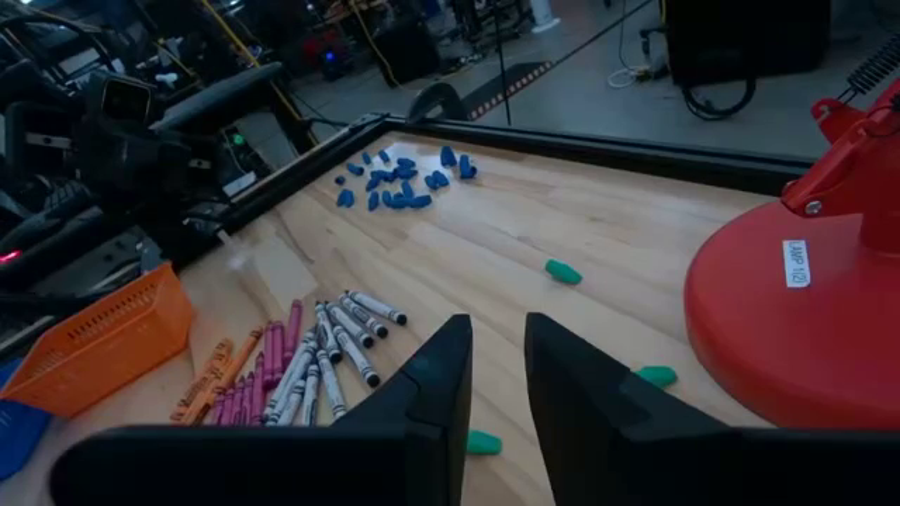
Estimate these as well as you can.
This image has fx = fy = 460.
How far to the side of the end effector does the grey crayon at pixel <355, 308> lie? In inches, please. 3.6 left
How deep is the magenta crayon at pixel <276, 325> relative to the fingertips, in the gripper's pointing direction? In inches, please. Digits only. 10.5
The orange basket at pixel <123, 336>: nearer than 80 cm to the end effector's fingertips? yes
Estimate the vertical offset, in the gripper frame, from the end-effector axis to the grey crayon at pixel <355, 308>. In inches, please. 4.6 down
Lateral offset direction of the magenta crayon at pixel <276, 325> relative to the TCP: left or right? left
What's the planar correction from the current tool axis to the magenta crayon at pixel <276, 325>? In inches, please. 6.7 left / 5.8 down
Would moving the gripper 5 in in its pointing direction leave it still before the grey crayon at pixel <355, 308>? yes
